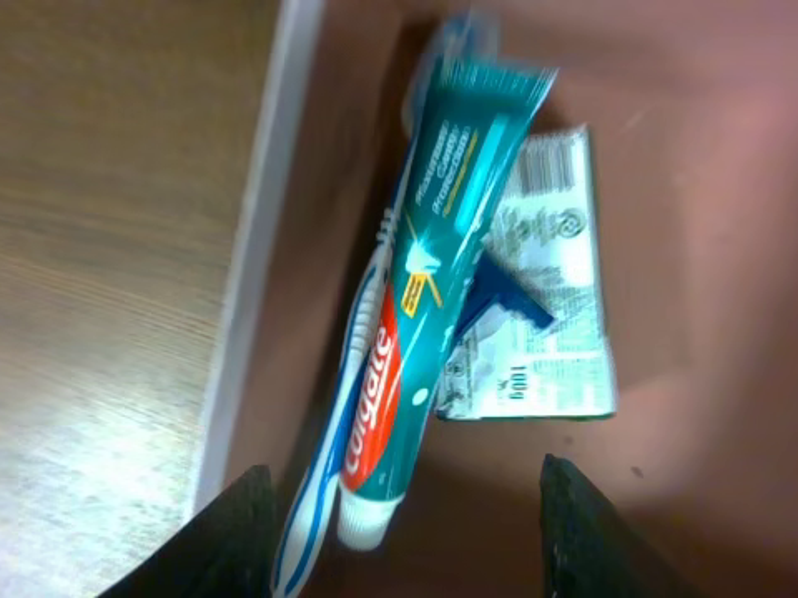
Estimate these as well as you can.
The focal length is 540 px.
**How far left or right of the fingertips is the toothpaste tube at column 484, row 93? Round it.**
right 2 cm

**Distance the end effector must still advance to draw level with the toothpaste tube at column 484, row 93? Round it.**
6 cm

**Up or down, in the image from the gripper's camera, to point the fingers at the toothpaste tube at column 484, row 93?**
up

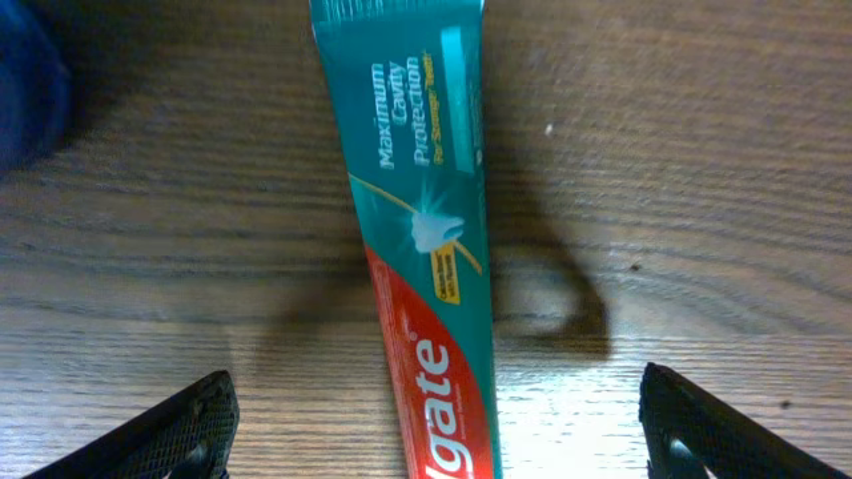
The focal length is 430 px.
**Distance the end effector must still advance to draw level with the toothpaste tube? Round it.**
2 cm

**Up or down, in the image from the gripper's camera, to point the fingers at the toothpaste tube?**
up

